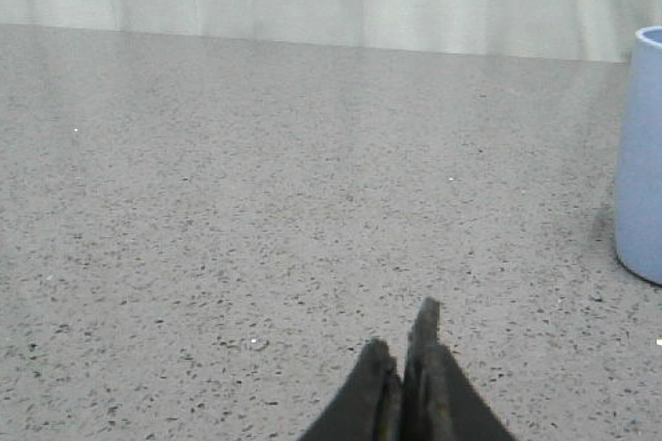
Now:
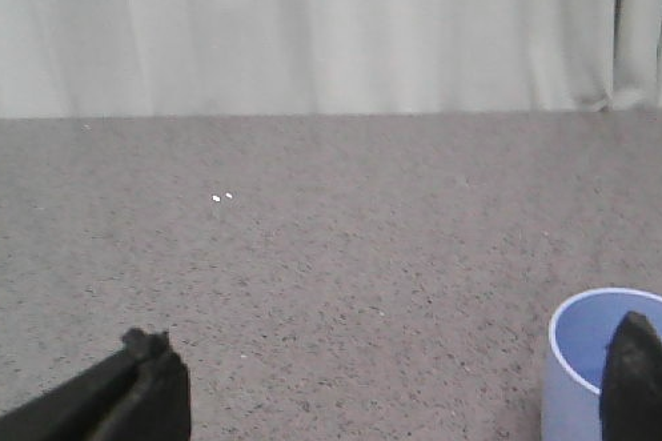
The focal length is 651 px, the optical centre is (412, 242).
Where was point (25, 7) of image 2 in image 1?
out of view
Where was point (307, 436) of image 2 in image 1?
[349, 217]
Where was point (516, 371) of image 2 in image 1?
[576, 196]
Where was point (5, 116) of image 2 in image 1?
[58, 26]
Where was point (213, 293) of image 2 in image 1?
[253, 129]
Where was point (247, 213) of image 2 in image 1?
[290, 90]
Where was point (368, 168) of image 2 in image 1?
[414, 76]
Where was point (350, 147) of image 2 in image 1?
[397, 65]
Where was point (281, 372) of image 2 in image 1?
[322, 178]
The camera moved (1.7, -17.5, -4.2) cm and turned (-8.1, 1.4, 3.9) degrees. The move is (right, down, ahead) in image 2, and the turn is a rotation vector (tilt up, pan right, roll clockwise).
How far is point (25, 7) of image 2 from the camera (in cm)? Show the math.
Match in image 1: out of view, so can't triangulate
Depth ≈ 66.1 cm
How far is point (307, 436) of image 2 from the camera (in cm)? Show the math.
Match in image 1: (349, 217)
Lens distortion: small
Without the rotation = (349, 217) rotated by (8.1, -1.4, -3.9) degrees = (327, 129)
Shift in y = 129 − 436 = -307 px
Pixels from centre = 129 − 242 = -113 px
Depth = (focal length × move down − pixels from centre × move ahead) / shift = (651 × (-17.5) − (-113) × (-4.2)) / (-307) = (-11392.5 − 474.6) / (-307) = -11867.1 / (-307) = 38.7 cm
